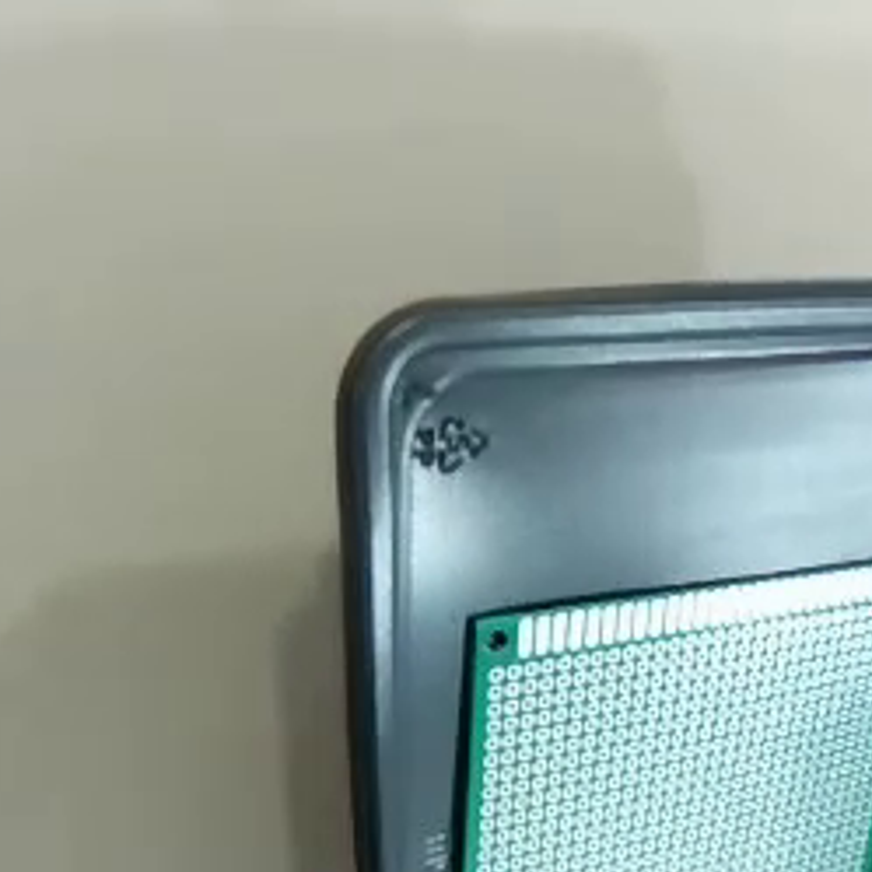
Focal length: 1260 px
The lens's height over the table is 6.7in.
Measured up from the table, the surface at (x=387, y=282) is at 0.0in.
